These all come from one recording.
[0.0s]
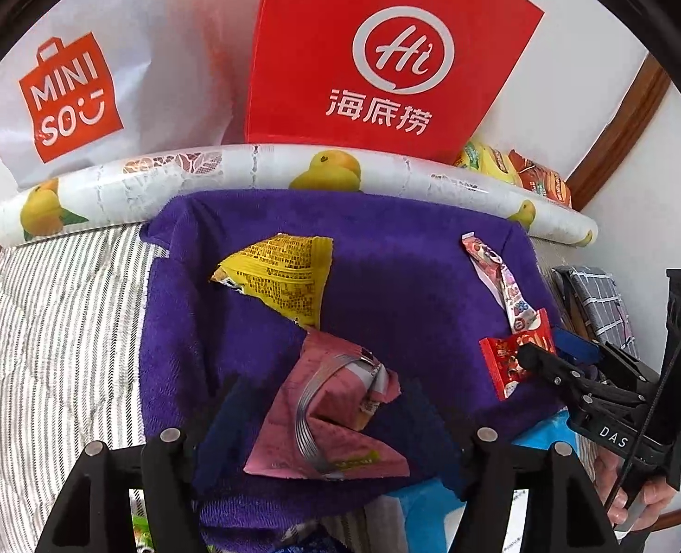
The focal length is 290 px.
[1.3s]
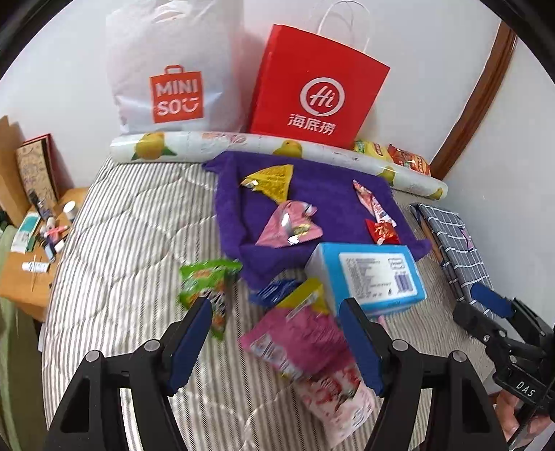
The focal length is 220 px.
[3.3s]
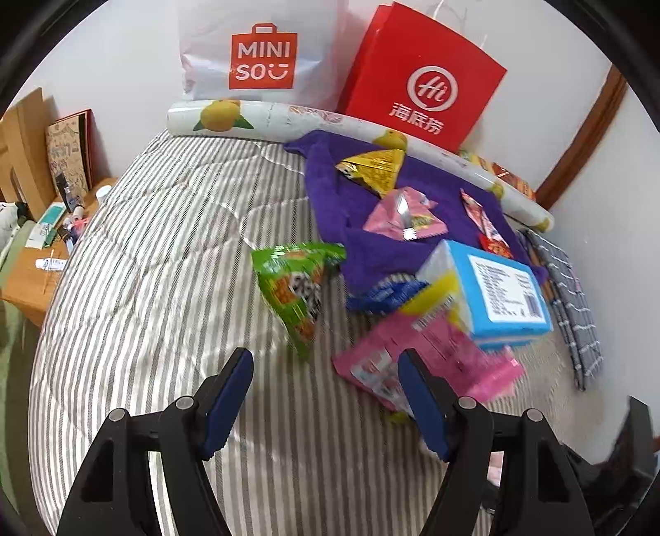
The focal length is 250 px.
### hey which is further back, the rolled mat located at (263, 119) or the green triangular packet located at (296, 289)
the rolled mat

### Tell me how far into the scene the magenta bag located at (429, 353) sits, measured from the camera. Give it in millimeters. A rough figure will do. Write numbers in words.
one hundred thirty-five millimetres

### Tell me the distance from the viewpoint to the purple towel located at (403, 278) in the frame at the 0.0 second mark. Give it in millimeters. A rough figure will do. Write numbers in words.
two hundred thirty-four millimetres

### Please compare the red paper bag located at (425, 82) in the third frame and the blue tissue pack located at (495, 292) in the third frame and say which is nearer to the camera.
the blue tissue pack

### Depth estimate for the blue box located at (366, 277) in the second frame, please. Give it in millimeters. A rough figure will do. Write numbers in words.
two hundred thirty-seven millimetres

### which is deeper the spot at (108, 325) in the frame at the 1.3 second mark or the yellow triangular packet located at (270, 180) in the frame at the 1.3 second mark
the yellow triangular packet located at (270, 180) in the frame at the 1.3 second mark

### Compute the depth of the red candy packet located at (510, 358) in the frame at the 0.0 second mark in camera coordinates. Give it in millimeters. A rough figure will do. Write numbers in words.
two hundred three millimetres

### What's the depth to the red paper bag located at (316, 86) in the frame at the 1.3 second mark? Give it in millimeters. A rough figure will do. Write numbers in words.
three hundred forty-four millimetres

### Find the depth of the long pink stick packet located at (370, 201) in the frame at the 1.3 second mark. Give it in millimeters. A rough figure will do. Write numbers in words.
four hundred twenty millimetres

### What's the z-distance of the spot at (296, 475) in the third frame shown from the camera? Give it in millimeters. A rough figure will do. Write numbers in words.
one hundred twenty-six millimetres

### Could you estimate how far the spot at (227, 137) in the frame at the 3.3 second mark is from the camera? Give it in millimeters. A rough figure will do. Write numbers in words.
three hundred five millimetres

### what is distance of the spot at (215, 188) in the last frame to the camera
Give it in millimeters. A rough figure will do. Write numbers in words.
two hundred forty-three millimetres

